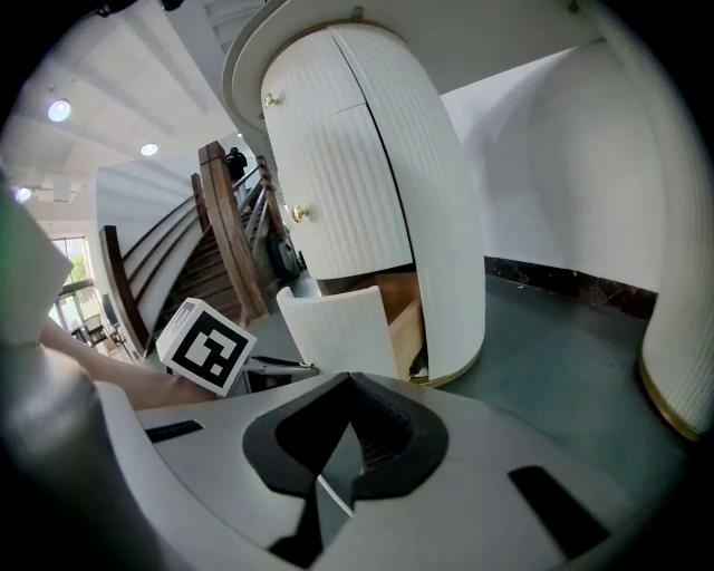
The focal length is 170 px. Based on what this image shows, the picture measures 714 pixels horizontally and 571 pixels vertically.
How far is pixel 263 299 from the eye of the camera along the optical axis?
1.13 meters

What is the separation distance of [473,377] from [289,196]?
49.3 cm

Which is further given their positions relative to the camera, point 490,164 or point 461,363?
point 490,164

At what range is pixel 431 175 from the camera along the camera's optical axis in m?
0.19

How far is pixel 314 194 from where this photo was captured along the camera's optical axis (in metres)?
0.21

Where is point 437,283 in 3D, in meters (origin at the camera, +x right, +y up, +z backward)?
(0.117, 0.005, -0.229)

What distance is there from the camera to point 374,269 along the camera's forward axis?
223mm

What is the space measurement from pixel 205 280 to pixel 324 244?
6.751 feet

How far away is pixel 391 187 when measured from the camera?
0.603ft

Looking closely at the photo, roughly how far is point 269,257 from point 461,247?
2.61 meters

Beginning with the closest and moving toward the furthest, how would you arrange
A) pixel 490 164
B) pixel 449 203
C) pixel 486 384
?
pixel 449 203 < pixel 486 384 < pixel 490 164

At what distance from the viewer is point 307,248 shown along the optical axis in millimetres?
269

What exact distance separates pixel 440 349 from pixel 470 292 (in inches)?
4.34

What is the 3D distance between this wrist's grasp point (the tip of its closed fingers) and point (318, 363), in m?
0.15

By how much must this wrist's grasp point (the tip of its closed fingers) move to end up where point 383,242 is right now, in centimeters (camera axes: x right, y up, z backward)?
(4.1, 11.0, -10.1)

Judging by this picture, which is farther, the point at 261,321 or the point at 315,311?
the point at 261,321

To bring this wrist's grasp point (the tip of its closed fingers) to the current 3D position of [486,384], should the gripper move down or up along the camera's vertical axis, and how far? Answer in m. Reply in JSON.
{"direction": "down", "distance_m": 0.139}

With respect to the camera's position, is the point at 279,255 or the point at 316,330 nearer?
the point at 316,330

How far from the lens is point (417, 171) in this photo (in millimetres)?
181

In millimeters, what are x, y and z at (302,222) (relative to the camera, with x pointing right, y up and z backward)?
(-84, 102, -246)

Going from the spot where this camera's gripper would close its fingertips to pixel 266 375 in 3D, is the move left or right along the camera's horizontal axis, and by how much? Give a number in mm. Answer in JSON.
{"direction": "left", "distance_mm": 105}

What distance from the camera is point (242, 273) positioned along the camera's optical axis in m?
1.01

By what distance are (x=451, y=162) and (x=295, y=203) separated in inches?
9.65

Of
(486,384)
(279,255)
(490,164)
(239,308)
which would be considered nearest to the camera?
(486,384)

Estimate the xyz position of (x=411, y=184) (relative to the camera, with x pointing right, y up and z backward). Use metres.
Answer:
(0.068, 0.128, -0.184)

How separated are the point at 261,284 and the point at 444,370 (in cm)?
128.3

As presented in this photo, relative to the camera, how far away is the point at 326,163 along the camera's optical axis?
0.19 metres
